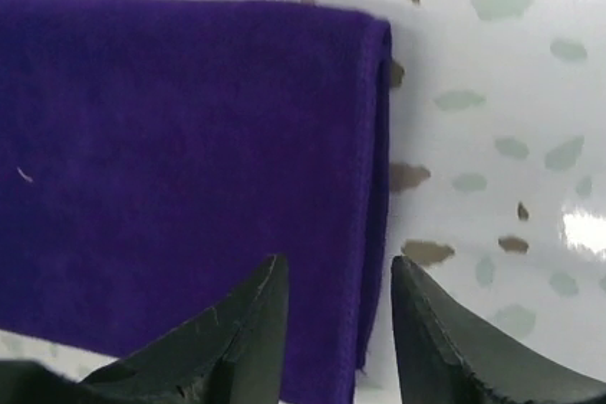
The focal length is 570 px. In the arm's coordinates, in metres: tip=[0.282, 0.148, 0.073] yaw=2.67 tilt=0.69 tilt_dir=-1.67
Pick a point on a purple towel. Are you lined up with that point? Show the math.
Purple towel: pixel (91, 163)
Where the gripper would land if lowered vertically: (384, 214)
Gap right in the picture ≈ -0.124 m
Gap up in the picture ≈ 0.012 m
Picture right, in the arm's axes = (cos(yaw), sin(yaw)) = (cos(2.67), sin(2.67)) = (-0.891, 0.454)
Picture up, in the arm's axes = (-sin(yaw), cos(yaw)) = (-0.454, -0.891)
Move = gap right * picture right + gap up * picture up = -0.124 * (-0.891, 0.454) + 0.012 * (-0.454, -0.891) = (0.105, -0.067) m
New position = tip + move = (0.282, 0.148) + (0.105, -0.067) = (0.387, 0.081) m
Length of the move = sqrt(0.105^2 + (-0.067)^2) = 0.125 m
Lined up (within 0.02 m)? 0.125 >= 0.02, so no
